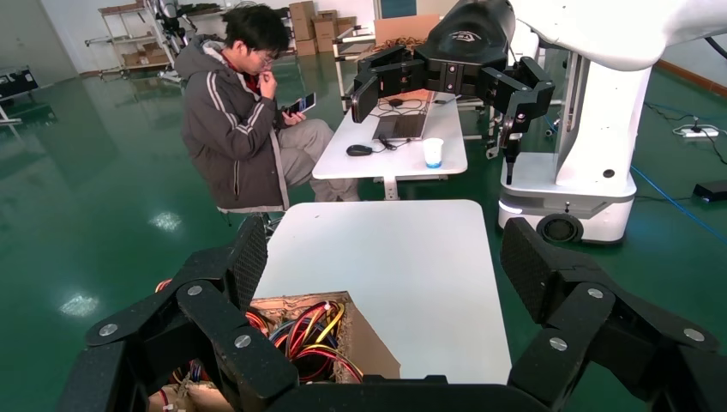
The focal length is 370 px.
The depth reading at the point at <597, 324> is 9.1 centimetres.
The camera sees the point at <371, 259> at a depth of 82.3 centimetres.
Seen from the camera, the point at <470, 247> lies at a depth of 87.0 centimetres.
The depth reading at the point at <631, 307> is 10.0 centimetres.
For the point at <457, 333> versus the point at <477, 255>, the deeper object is the point at <477, 255>.
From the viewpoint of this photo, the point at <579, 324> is 9.0 centimetres away.
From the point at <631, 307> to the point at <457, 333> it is 61.2 centimetres.
